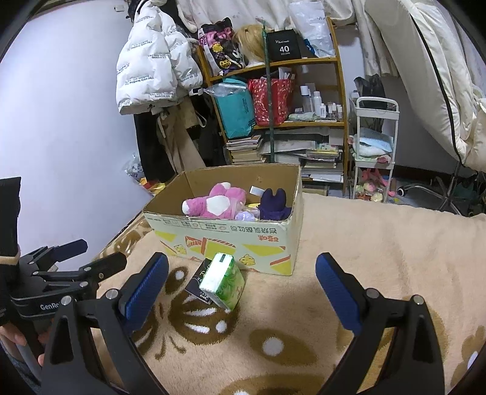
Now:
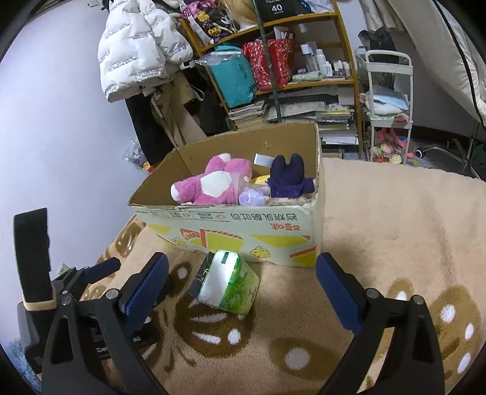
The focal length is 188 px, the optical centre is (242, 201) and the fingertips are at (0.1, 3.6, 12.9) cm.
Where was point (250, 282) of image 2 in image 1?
[238, 281]
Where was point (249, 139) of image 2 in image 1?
[246, 173]
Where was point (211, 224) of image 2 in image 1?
[213, 234]
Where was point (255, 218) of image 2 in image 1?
[248, 231]
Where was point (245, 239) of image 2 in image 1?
[237, 248]
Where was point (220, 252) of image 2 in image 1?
[219, 254]
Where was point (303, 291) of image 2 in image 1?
[279, 293]
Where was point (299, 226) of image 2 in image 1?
[278, 238]
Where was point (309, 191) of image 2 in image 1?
[288, 217]
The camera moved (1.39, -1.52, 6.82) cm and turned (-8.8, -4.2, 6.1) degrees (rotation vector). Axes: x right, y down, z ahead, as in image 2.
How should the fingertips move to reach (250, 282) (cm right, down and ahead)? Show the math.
In image 1: (238, 281)
Lens distortion: small
With the camera's turn undone = (238, 281) rotated by (8.8, 4.2, -6.1) degrees = (258, 248)
Parallax in y = 248 - 282 = -34 px
Pixels from centre = 248 - 201 = 47 px
Depth = (focal length · move down - pixels from centre · move ahead) / parallax = (188 · (-1.52) - 47 · 6.82) / (-34) = (-285.76 - 320.54) / (-34) = -606.3 / (-34) = 17.8 cm
Right of the camera ≈ 0.9 cm
Down from the camera ≈ 8.2 cm
From the fingertips = (right, down, depth) - fingertips = (0.9, 8.2, 17.8) - (0.1, 3.6, 12.9) = (0.8, 4.6, 4.9) cm
Between the fingers? no
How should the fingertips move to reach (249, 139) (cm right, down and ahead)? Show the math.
In image 1: (246, 173)
Lens distortion: small
With the camera's turn undone = (246, 173) rotated by (8.8, 4.2, -6.1) degrees = (256, 141)
Parallax in x = 256 - 249 = 7 px, too small to triangulate
Depth by eye ≈ 26.3 cm
Right of the camera ≈ 1.1 cm
Down from the camera ≈ -9.1 cm
From the fingertips = (right, down, depth) - fingertips = (1.1, -9.1, 26.3) - (0.1, 3.6, 12.9) = (1.0, -12.7, 13.4) cm
Between the fingers? no
